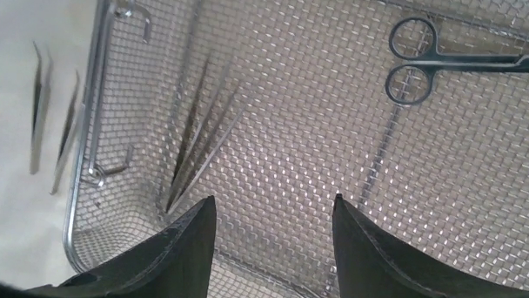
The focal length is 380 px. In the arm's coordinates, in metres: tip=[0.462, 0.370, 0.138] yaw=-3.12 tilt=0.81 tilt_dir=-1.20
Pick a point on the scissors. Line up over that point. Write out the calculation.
Scissors: pixel (426, 63)
Spot straight below the gripper: (331, 165)
Gap right in the image ≈ 0.057 m
Gap up in the image ≈ 0.067 m
Image right, in the arm's axes = (cos(yaw), sin(yaw)) = (cos(-3.12), sin(-3.12)) = (-1.000, -0.022)
Image up, in the arm's axes = (-sin(yaw), cos(yaw)) = (0.022, -1.000)
Move = gap right × image right + gap up × image up = 0.057 × (-1.000, -0.022) + 0.067 × (0.022, -1.000) = (-0.056, -0.068) m
New position = tip + move = (0.462, 0.370) + (-0.056, -0.068) = (0.406, 0.302) m
Length of the move = √((-0.056)² + (-0.068)²) = 0.088 m
Lined up before moving (within 0.02 m)? 0.088 ≥ 0.02, so no
